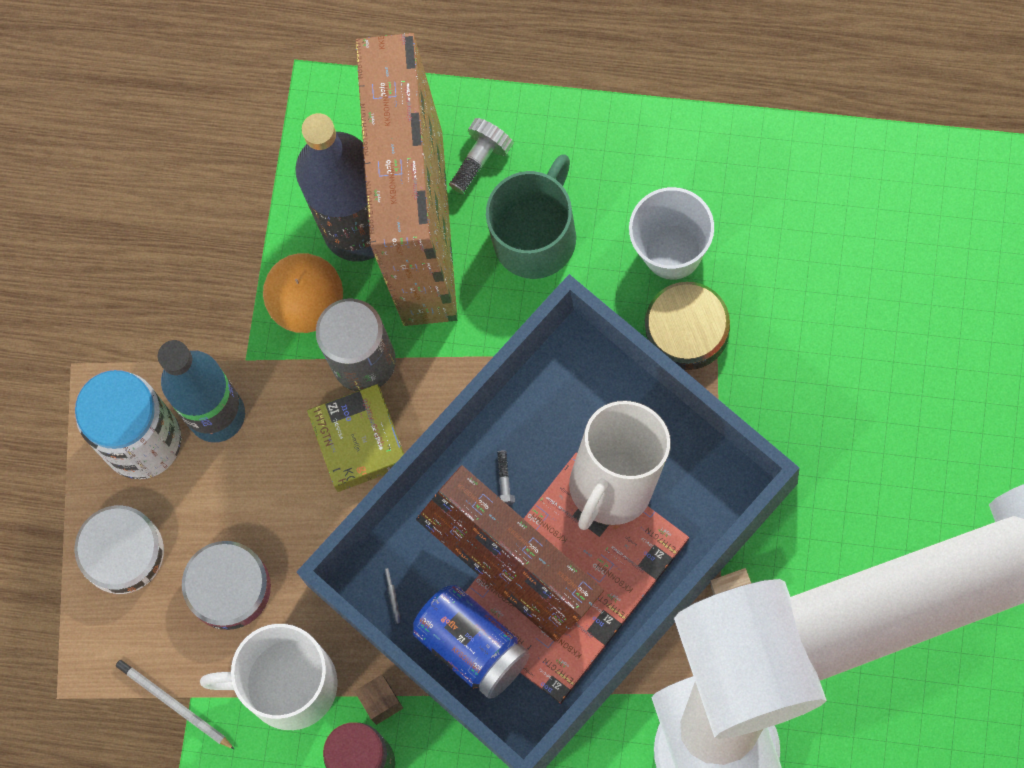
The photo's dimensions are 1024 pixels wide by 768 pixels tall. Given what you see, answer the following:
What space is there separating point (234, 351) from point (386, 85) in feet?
3.908

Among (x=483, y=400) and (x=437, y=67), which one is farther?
(x=437, y=67)

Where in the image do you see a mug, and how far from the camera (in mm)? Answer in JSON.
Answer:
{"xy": [618, 463], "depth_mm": 2827}

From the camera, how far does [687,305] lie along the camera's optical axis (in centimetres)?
284.3

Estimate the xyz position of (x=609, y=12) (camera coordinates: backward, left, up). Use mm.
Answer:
(-3884, -133, 508)

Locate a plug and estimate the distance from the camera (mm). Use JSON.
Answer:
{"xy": [393, 599], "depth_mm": 2815}

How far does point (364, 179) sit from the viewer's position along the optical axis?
107.60 inches

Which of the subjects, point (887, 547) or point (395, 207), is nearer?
point (395, 207)

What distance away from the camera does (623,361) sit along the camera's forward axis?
2867mm

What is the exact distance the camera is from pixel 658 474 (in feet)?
8.975

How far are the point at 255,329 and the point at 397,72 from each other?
14.66 inches

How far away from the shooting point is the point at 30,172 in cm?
388.8

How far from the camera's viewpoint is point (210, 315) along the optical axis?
3818mm

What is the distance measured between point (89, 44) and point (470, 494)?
145.2 cm

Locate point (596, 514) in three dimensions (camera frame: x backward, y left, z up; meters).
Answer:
(-2.773, -0.083, -0.128)

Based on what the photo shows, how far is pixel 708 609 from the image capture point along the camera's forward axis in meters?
2.216

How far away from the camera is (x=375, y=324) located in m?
2.771

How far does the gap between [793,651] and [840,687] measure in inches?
22.73

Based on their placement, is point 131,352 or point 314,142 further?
point 131,352
